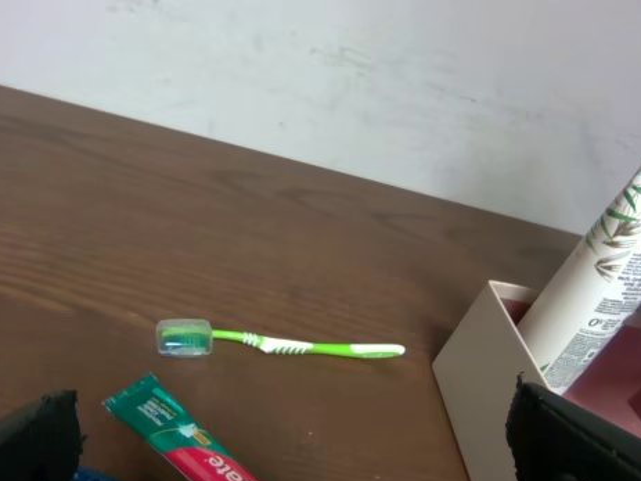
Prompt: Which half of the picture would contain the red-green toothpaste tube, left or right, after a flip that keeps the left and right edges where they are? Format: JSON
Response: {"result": "left"}

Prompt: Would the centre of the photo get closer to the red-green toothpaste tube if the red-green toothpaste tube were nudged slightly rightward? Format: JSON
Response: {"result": "yes"}

